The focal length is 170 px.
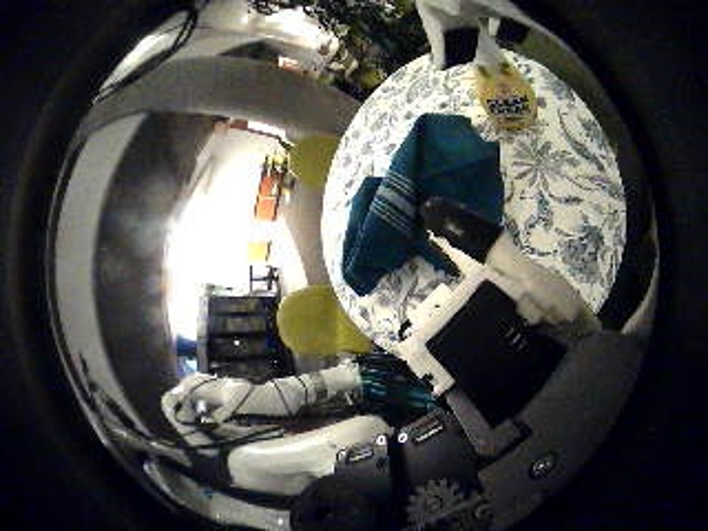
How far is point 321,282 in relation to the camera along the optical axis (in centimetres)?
242.7

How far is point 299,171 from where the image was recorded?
1234mm

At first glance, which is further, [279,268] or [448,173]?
[279,268]

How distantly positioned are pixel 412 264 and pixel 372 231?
0.472 feet

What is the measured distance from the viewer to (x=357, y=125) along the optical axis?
574 mm

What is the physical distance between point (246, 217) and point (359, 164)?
5126 mm

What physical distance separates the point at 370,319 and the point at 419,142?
0.408 meters

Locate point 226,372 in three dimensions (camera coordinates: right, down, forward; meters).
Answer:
(-2.482, 2.209, 2.415)

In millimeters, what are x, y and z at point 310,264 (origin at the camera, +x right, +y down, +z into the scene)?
(-687, 50, 2752)

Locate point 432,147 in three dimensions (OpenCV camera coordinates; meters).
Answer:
(0.117, -0.167, 0.201)

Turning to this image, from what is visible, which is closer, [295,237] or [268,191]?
[295,237]

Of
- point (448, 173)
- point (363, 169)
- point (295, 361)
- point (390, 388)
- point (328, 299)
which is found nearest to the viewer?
point (448, 173)

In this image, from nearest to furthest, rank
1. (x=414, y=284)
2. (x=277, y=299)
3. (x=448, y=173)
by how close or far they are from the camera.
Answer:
(x=448, y=173) → (x=414, y=284) → (x=277, y=299)

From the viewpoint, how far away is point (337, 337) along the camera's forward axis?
111.2 cm

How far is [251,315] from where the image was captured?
3.340 metres

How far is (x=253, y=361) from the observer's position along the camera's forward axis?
9.350 ft

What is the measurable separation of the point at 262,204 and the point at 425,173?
219.79 inches

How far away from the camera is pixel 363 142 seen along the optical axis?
20.69 inches

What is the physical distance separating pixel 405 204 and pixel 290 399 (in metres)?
0.528

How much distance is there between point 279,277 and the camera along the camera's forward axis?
14.598 feet

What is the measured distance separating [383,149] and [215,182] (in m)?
5.666

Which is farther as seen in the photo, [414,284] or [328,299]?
[328,299]

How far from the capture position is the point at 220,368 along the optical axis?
7.802 ft
